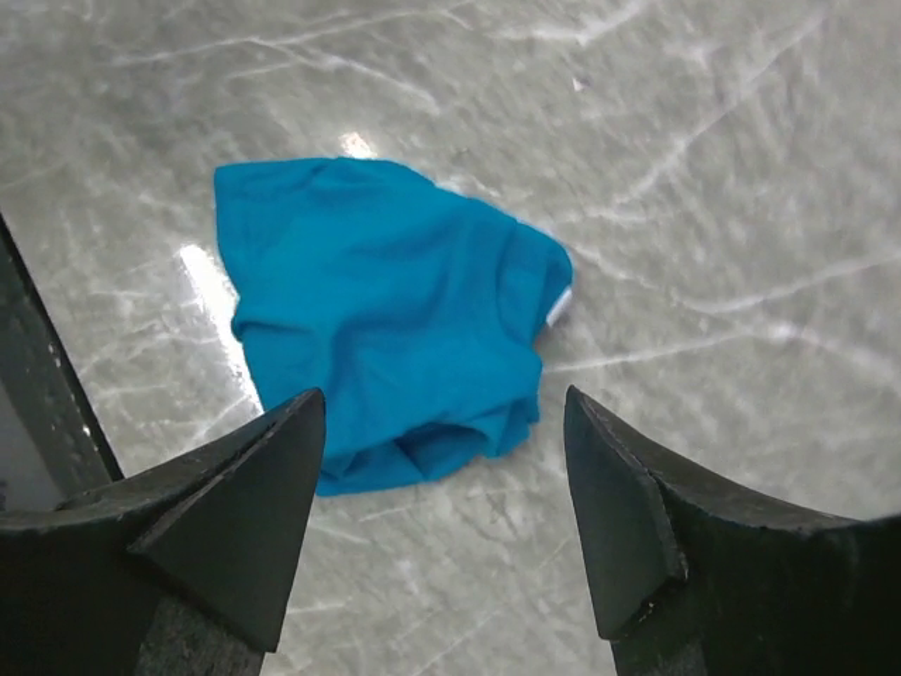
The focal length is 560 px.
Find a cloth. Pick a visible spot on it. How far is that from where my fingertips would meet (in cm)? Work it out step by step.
Where the fingertips would meet: at (441, 404), depth: about 14.9 cm
Cloth: at (396, 295), depth: about 29.2 cm
Ahead = object depth - fingertip depth = 29.2 - 14.9 = 14.3 cm
Right of the fingertips: about -2.9 cm
Down from the fingertips: about -4.0 cm
Distance = sqrt(ahead^2 + right^2 + down^2) = sqrt(14.3^2 + (-2.9)^2 + (-4.0)^2) = 15.1 cm
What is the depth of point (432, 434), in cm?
35.0
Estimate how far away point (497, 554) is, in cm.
35.3
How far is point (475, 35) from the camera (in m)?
0.423
